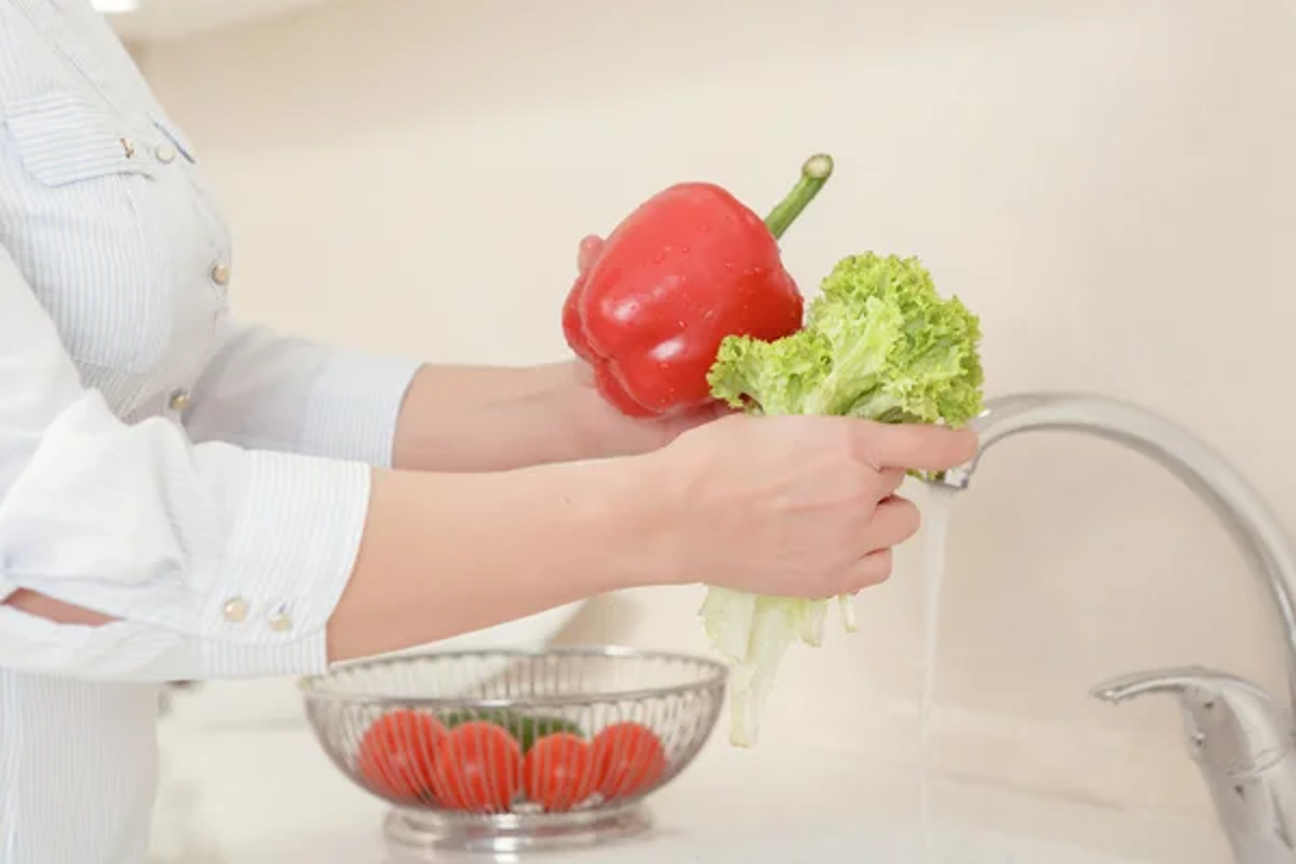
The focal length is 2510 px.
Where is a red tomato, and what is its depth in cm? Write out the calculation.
Pixel: (478, 767)
Opposite edges: (461, 808), (497, 726)
Size in the image = √((497 - 461)² + (808 - 726)²) = 90 px
Real size ≈ 5.3 cm
Depth = focal length · real size / size in the image = 2510 · 5.3 / 90 = 147.8 cm
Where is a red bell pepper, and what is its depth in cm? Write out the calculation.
Pixel: (683, 292)
Opposite edges: (595, 376), (830, 158)
Size in the image = √((830 - 595)² + (376 - 158)²) = 321 px
Real size ≈ 15.1 cm
Depth = focal length · real size / size in the image = 2510 · 15.1 / 321 = 118.1 cm
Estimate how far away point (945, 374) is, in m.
1.119
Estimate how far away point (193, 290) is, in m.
1.198
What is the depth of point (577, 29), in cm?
188.1
